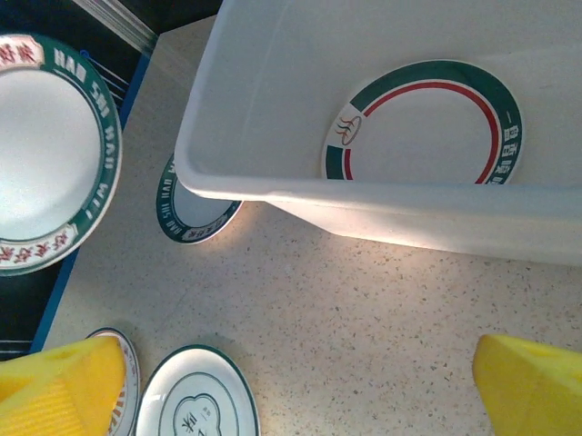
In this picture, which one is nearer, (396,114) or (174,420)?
(396,114)

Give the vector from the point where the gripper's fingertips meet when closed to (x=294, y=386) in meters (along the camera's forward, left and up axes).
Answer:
(0.249, 0.000, -0.124)

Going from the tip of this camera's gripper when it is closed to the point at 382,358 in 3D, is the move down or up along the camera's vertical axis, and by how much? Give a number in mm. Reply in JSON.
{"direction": "down", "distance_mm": 84}

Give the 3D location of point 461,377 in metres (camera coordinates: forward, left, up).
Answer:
(0.271, -0.130, -0.120)

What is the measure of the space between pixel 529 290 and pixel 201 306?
34.1 centimetres

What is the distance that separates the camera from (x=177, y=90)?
2.036ft

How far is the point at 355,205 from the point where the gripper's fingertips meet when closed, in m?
0.088

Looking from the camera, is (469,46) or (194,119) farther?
(469,46)

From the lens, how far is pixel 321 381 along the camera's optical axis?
0.329 m

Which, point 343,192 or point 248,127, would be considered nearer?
point 343,192

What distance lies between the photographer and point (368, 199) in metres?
0.160

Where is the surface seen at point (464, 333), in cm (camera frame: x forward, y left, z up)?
(27.9, -13.6, -8.9)

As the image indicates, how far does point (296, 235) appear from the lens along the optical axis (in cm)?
39.3

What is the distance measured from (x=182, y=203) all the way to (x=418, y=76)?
0.345 meters

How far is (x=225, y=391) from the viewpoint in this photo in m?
0.374

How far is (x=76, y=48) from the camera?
65.1cm

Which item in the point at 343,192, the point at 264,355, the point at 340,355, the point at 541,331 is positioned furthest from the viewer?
the point at 264,355

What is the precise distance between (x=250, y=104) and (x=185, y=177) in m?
0.099

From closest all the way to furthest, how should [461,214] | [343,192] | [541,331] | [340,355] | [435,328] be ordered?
[461,214], [343,192], [541,331], [435,328], [340,355]

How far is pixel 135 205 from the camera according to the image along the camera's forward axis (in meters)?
0.580

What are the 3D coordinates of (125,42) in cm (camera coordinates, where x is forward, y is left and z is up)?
(71.9, 34.2, 36.7)

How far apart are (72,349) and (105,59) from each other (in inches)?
30.40

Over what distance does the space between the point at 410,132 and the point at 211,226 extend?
0.262 metres

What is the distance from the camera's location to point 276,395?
348 millimetres

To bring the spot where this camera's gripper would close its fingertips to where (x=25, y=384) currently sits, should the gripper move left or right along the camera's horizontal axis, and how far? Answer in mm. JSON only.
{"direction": "left", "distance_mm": 53}

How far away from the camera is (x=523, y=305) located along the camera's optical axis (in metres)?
0.264

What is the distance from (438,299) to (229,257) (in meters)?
0.244
